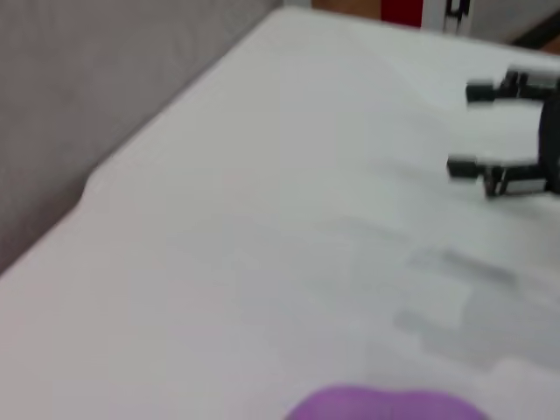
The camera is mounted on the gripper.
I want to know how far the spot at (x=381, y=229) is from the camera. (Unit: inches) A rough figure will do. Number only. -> 19
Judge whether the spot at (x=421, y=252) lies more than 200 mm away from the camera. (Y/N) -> Y.
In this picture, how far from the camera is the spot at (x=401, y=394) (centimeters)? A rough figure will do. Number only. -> 38
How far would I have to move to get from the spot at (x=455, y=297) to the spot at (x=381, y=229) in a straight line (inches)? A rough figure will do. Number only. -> 3
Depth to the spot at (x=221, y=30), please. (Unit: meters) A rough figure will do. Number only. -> 0.68
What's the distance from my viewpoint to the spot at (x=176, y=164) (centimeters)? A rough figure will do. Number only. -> 57
